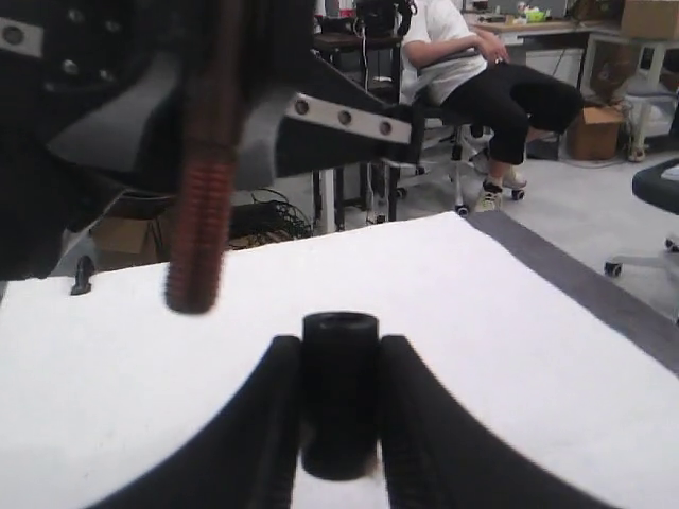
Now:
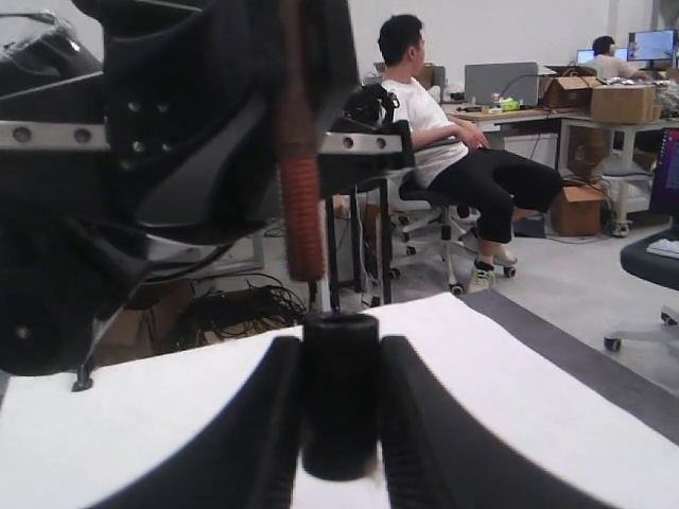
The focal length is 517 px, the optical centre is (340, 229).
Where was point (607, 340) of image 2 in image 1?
[608, 265]
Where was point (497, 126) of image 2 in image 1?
[520, 39]
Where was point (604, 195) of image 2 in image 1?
[624, 117]
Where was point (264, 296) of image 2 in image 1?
[269, 211]
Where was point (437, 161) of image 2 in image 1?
[453, 76]
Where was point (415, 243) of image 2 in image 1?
[424, 163]
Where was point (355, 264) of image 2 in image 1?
[362, 183]
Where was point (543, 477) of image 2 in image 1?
on the gripper
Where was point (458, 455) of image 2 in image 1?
on the gripper
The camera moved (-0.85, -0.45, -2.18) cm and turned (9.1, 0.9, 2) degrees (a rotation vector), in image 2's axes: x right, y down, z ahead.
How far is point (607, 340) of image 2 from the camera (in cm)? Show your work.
In image 1: (608, 265)
Lens distortion: small
With the camera's turn undone = (608, 265) rotated by (-9.1, -0.9, -2) degrees = (606, 339)
Shift in x = 606 - 607 = -1 px, too small to triangulate
Depth ≈ 193.0 cm
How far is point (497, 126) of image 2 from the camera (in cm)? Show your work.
In image 1: (520, 39)
Lens distortion: small
With the camera's turn undone = (520, 39) rotated by (-9.1, -0.9, -2) degrees = (498, 123)
Shift in y = 123 - 126 = -3 px, too small to triangulate
Depth ≈ 341.6 cm
